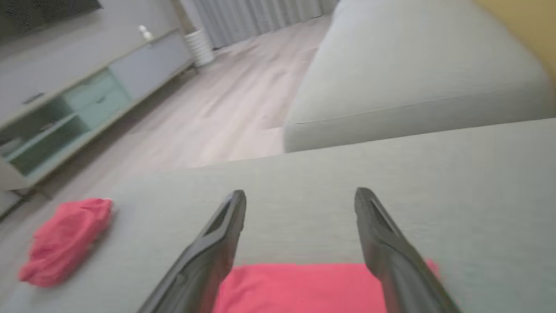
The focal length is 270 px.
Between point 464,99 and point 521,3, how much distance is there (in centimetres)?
35.3

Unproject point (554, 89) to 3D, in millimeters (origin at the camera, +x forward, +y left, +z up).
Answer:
(466, -514, 126)

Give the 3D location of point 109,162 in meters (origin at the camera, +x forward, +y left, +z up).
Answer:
(1.988, 1.193, -0.046)

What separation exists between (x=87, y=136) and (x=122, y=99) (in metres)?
0.43

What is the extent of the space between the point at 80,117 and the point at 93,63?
0.71m

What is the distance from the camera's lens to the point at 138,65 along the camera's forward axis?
255.4 centimetres

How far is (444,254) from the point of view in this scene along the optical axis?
22.3 centimetres

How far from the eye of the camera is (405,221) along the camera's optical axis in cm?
26.5

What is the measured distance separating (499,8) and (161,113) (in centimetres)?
242.2

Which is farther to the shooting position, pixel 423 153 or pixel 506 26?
pixel 506 26

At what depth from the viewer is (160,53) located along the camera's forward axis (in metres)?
2.80

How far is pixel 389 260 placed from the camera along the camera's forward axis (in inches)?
2.81

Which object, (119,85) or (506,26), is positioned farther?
(119,85)

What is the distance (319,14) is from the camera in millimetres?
3494

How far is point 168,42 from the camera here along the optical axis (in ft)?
9.58

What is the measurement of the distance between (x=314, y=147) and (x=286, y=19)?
11.450ft

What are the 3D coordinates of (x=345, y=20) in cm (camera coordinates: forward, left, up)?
(121.2, -29.5, 59.7)

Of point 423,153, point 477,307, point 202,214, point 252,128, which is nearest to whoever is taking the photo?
point 477,307

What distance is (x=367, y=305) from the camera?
0.632 feet

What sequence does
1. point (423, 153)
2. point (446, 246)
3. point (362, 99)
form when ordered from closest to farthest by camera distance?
point (446, 246), point (423, 153), point (362, 99)

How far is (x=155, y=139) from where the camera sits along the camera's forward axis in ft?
6.56

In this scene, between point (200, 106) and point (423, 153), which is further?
point (200, 106)

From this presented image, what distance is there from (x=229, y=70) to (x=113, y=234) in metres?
2.61
